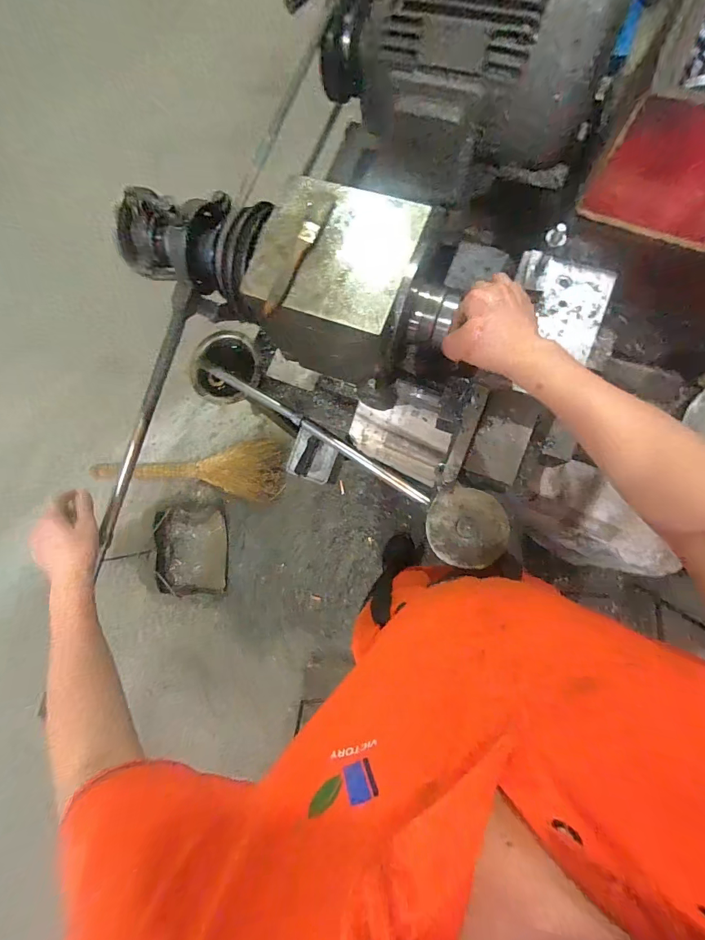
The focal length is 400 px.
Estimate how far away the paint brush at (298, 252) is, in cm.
43.8
